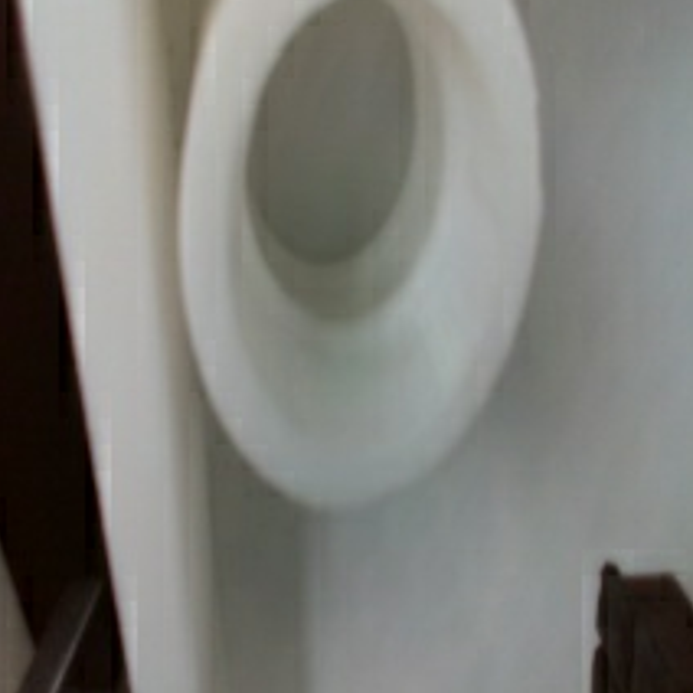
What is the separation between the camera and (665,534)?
0.376 feet

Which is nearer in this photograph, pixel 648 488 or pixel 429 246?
pixel 429 246

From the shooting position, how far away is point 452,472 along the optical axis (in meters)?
0.100

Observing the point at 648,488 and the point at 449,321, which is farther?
the point at 648,488

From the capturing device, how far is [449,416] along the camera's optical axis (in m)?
0.086

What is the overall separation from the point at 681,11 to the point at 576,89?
19 mm

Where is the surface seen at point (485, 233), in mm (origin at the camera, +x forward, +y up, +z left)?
(81, 10, -22)

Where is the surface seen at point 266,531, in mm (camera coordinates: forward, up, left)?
(95, -19, 15)

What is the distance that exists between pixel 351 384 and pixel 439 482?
0.081 ft

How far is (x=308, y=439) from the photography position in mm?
82

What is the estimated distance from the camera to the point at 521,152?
76 mm

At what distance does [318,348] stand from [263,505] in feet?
0.068

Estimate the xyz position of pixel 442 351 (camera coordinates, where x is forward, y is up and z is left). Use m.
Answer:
(0.085, 0.000, -0.016)

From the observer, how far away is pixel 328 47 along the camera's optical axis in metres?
0.080

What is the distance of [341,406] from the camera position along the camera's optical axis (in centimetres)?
8.5

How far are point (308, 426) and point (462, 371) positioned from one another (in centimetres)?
2.6

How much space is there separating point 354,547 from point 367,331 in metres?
0.026

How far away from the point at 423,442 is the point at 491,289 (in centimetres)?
1.8

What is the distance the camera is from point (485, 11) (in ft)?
0.230

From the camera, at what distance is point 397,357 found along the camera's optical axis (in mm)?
87
